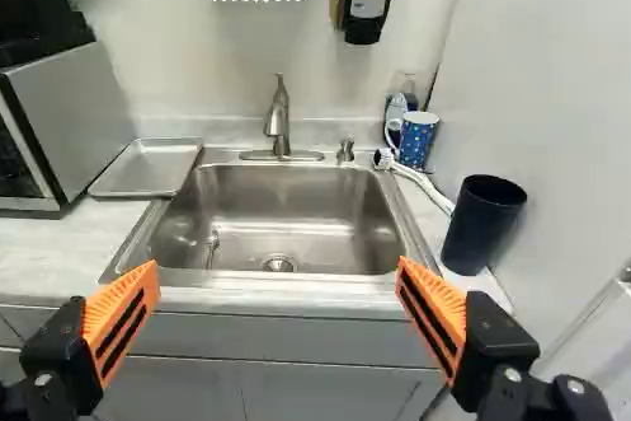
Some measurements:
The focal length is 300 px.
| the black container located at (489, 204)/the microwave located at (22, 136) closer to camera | The black container |
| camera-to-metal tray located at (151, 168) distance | 89.5 centimetres |
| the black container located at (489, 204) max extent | 18.3 centimetres |
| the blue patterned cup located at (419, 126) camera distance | 78.2 centimetres |
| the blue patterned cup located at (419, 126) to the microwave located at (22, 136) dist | 89.0 centimetres |
